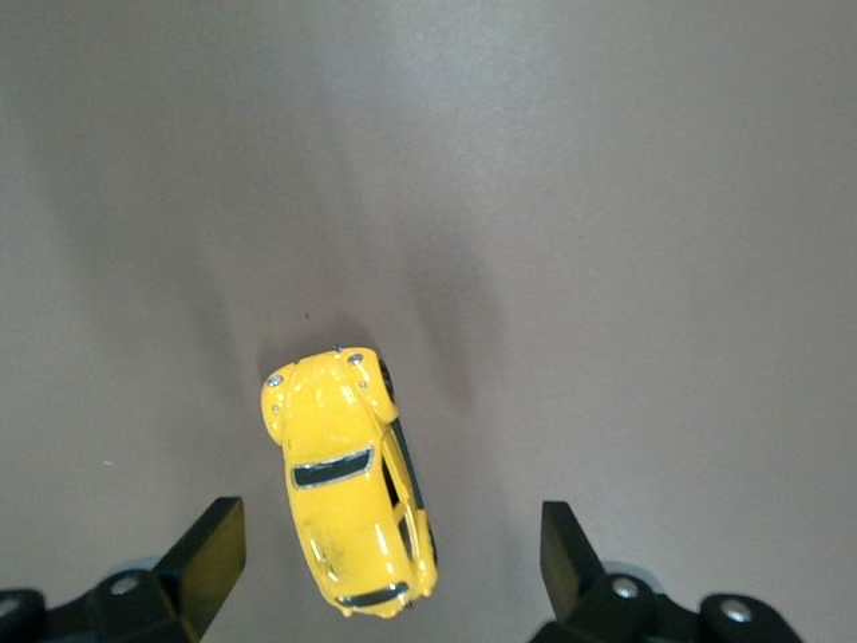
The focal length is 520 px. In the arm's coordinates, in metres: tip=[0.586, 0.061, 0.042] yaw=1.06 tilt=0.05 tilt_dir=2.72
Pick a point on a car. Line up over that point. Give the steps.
Car: at (346, 478)
Where the gripper would land: (401, 482)
Error right in the image ≈ -0.018 m
Error up in the image ≈ 0.006 m
Image right, in the arm's axes = (cos(yaw), sin(yaw)) = (cos(1.06), sin(1.06)) = (0.489, 0.872)
Image up, in the arm's axes = (-sin(yaw), cos(yaw)) = (-0.872, 0.489)
Move = error right · image right + error up · image up = -0.018 · (0.489, 0.872) + 0.006 · (-0.872, 0.489) = (-0.014, -0.013) m
New position = tip + move = (0.586, 0.061) + (-0.014, -0.013) = (0.572, 0.048) m
Distance to move = √((-0.014)² + (-0.013)²) = 0.019 m
Already lined up (within 0.02 m)? 0.019 < 0.02, so yes
